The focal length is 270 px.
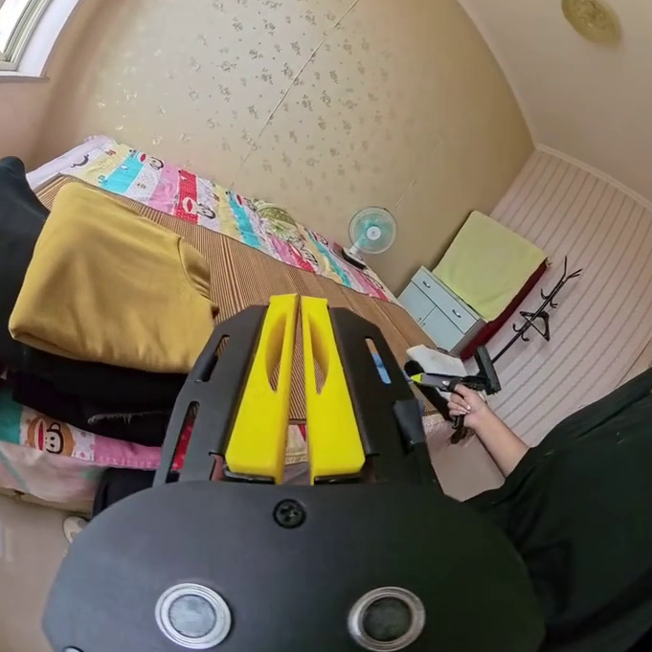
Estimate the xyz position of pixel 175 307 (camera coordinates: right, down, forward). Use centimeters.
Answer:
(-22.8, -2.5, 36.9)

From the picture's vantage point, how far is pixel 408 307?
3444 mm

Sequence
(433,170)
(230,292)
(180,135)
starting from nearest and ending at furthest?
(230,292) → (180,135) → (433,170)

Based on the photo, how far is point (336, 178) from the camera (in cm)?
223.0

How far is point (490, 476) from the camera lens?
2643mm

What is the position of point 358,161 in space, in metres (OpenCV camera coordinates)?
(0.323, -1.494, 2.181)

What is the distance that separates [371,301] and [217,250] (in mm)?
1151

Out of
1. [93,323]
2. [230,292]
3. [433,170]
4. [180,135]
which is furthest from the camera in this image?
[433,170]

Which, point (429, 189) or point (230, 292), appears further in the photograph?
point (429, 189)

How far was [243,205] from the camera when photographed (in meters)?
1.865

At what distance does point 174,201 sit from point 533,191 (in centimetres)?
420.2

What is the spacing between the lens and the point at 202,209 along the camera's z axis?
1334mm

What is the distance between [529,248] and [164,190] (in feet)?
11.594

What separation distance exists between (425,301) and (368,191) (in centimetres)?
155.8

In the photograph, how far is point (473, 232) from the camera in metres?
3.080

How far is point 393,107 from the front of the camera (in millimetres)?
1904

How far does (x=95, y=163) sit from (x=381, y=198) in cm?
246.9

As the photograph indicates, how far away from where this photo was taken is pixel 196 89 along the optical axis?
1.296 metres

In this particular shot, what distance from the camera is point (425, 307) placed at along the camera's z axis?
10.754 feet

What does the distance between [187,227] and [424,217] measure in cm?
271.7

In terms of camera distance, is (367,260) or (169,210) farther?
(367,260)

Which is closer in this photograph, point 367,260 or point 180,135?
point 180,135

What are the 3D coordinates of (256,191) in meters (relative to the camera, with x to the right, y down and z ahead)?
(-0.577, -1.130, 2.034)
